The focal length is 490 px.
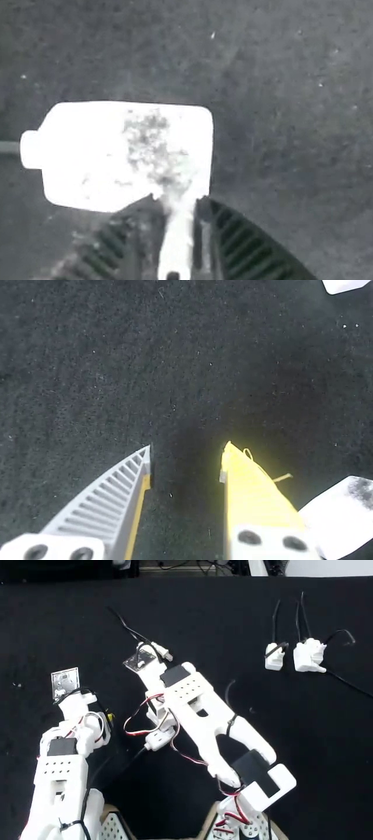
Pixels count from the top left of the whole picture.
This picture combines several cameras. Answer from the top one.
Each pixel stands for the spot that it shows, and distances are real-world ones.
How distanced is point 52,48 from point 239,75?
56 millimetres

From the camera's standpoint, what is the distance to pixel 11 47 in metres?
0.15

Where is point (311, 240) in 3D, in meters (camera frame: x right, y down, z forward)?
(0.043, 0.035, 0.168)

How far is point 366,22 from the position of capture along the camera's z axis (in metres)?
0.14

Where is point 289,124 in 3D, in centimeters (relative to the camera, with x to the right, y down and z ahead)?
(3.2, -0.5, 15.0)

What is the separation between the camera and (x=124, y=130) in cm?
14.8

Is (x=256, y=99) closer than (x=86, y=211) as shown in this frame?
Yes

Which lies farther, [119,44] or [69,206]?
[69,206]

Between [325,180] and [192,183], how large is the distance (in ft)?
0.15

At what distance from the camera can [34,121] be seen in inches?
6.16

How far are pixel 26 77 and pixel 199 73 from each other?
0.05m

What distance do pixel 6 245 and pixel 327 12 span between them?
0.13m

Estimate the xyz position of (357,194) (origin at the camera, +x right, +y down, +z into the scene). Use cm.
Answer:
(5.6, 1.8, 15.9)

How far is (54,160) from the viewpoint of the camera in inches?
6.17

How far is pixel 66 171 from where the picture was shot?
156 millimetres

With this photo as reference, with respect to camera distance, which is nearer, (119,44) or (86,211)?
(119,44)

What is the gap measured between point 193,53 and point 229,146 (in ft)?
0.10

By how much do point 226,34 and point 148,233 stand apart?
0.06 metres

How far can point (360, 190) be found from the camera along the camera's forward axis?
0.16 meters

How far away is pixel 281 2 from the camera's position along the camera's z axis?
134 millimetres

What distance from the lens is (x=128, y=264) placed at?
107 millimetres
